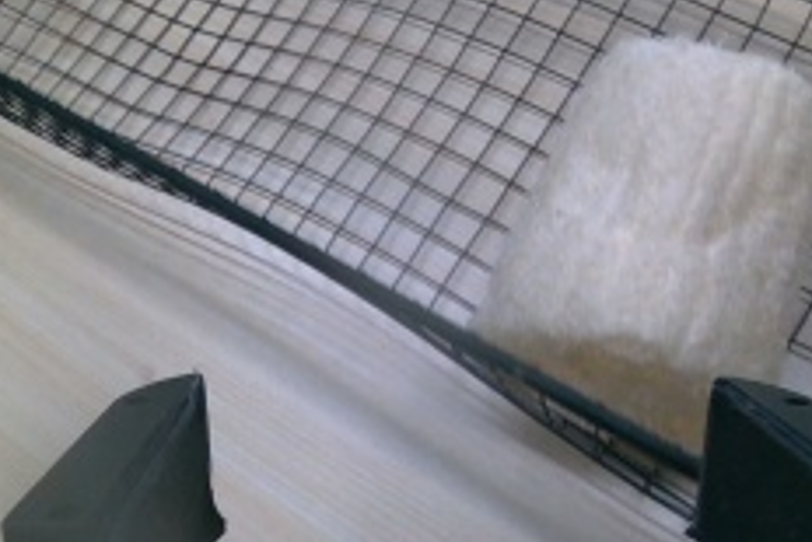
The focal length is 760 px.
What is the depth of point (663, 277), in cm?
14.3
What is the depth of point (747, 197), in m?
0.151
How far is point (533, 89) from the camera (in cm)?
23.6
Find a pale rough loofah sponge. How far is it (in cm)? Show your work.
Position in the image: (642, 295)
Opposite edges: (547, 172), (796, 283)
Size in the image = √((796 - 547)² + (283 - 172)²) = 273 px
Physical size ≈ 5.6 cm
Distance = focal length · physical size / size in the image = 760 · 5.6 / 273 = 15.6 cm
